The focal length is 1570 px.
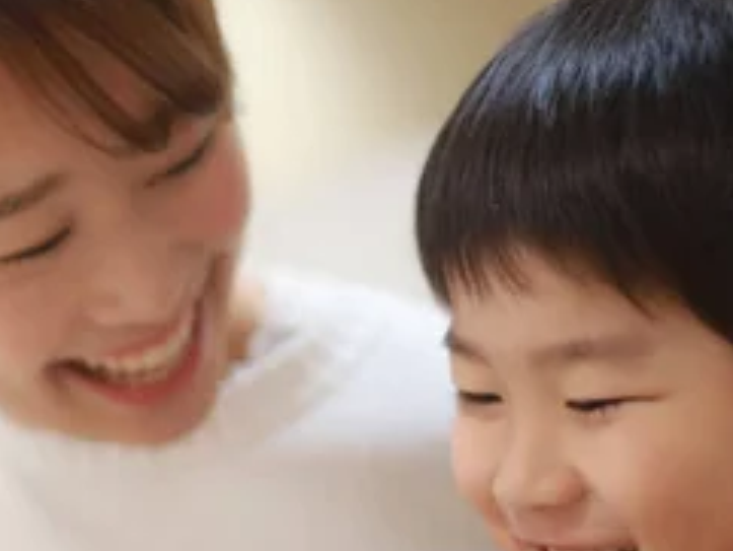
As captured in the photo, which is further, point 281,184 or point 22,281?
point 281,184

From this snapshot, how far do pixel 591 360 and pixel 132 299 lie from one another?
0.30 m

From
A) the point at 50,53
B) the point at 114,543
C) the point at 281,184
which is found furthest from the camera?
the point at 281,184

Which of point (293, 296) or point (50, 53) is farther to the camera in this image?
point (293, 296)

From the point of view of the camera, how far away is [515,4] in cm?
115

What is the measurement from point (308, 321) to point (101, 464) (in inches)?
6.9

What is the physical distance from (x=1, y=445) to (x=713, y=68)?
0.55m

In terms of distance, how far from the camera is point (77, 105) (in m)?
0.84

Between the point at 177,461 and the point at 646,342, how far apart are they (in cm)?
43

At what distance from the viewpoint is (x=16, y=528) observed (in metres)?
1.02

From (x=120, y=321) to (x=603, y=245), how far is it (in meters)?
0.32

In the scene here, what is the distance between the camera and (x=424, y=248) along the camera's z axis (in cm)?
77

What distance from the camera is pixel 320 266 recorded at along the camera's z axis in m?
1.62

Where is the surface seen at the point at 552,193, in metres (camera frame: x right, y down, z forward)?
(0.08, -0.04, 0.71)

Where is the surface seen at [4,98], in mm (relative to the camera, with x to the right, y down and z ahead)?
(-194, -95, 836)

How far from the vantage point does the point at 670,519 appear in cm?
67

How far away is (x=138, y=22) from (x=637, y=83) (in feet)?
0.95

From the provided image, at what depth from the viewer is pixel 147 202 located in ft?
2.88

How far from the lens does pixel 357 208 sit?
151cm

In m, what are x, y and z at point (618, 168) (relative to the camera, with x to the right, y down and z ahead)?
(0.11, -0.05, 0.70)

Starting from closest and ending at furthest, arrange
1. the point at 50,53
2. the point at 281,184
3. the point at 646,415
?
the point at 646,415, the point at 50,53, the point at 281,184

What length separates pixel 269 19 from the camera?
146 cm

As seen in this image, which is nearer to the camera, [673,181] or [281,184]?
[673,181]
